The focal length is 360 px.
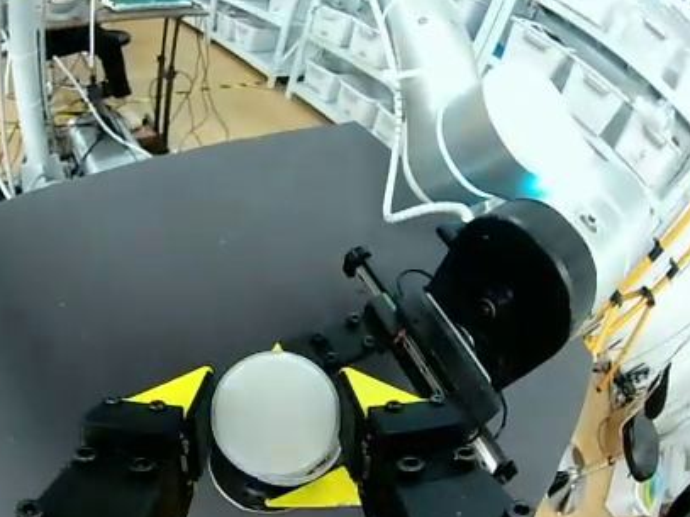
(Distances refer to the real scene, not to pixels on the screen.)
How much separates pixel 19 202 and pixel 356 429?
18.84 inches

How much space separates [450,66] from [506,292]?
286 millimetres

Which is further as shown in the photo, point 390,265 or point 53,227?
point 390,265

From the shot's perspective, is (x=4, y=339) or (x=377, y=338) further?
(x=4, y=339)

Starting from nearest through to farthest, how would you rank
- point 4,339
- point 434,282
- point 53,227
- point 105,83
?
point 434,282, point 4,339, point 53,227, point 105,83

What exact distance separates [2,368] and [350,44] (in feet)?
6.968

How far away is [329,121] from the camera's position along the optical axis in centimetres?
226.1

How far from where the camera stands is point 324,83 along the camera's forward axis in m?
2.068

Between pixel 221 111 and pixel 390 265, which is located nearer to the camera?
pixel 390 265

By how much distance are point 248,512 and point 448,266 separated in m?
0.240

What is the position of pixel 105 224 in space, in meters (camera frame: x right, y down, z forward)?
(-0.274, -0.039, 0.345)

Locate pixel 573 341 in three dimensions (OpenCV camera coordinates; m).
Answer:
(0.413, 0.145, 0.528)

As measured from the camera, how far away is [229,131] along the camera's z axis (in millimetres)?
1818

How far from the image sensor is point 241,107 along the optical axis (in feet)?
6.722

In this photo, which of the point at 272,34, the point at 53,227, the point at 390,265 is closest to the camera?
the point at 53,227

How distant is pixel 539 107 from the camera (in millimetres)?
238

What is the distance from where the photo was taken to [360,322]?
174 millimetres

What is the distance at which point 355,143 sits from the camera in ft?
2.218

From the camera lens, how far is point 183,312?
12.57 inches

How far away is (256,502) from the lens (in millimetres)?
131

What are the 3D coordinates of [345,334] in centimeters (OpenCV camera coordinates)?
(0.1, 3.6, 16.9)

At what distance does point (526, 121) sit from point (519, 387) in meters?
0.337

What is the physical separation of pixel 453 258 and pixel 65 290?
34.8 centimetres
